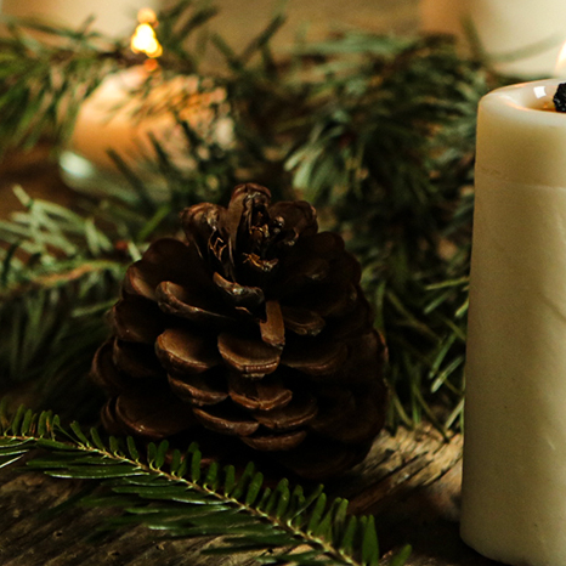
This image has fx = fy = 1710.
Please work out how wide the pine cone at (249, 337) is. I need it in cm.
Close to 6.9 cm.
